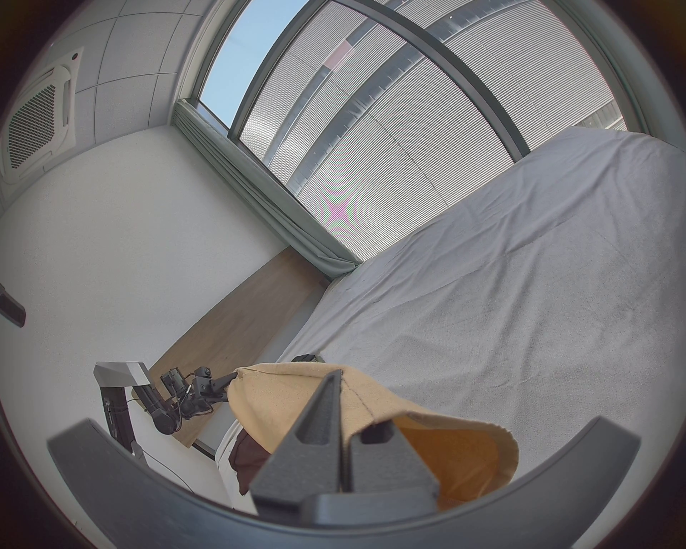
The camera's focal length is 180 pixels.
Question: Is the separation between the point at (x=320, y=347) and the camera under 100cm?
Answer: yep

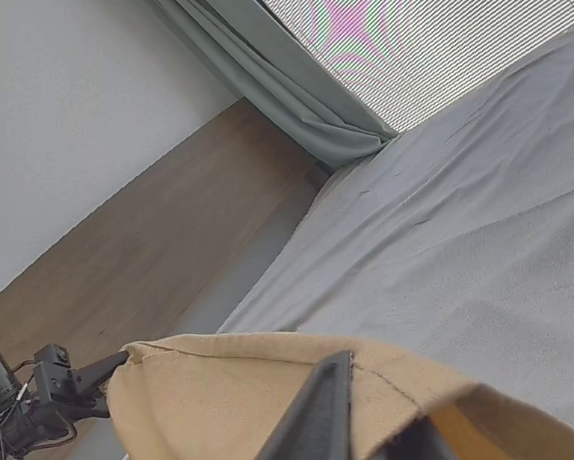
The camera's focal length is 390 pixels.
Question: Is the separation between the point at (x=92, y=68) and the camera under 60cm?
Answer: nope

